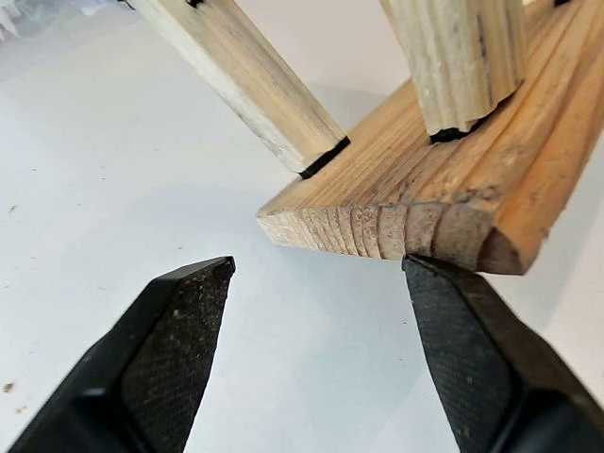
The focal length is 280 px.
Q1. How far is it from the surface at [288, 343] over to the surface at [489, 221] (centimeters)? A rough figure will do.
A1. 12 cm

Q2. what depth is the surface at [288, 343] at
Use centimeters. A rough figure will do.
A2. 16 cm

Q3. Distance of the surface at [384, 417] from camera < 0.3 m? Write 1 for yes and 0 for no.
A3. 1

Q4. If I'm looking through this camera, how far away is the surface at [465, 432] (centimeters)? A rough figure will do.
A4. 6 cm

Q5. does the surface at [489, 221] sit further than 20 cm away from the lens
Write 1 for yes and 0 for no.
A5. 0

